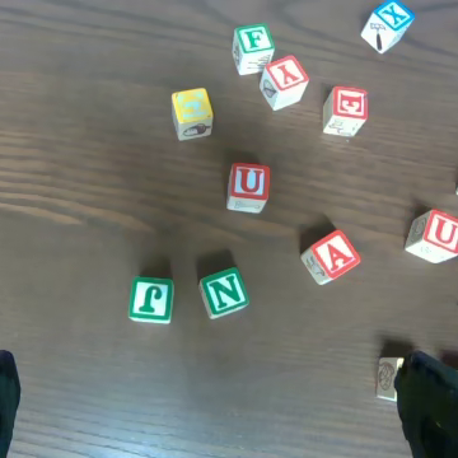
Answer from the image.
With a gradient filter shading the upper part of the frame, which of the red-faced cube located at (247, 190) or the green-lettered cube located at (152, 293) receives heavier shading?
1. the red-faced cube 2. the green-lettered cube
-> 1. the red-faced cube
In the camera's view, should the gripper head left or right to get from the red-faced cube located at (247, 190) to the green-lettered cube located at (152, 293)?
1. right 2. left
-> 2. left
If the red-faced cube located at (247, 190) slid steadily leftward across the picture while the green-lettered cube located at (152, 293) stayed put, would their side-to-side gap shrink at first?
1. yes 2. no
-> 1. yes
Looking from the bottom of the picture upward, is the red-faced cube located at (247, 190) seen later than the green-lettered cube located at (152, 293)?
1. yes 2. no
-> 1. yes
